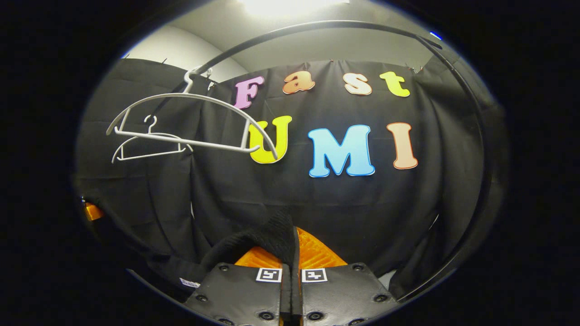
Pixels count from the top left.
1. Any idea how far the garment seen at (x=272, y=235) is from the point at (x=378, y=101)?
91.9 cm
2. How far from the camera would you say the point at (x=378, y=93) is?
66.9 cm
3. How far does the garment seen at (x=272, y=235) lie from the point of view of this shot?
10.7 cm
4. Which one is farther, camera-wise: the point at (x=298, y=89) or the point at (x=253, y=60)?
the point at (x=253, y=60)
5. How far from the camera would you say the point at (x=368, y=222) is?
63.9 cm
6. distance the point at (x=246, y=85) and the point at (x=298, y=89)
45.5 cm
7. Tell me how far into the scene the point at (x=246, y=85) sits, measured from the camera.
95.7 cm
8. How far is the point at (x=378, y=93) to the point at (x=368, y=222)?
85.5 cm
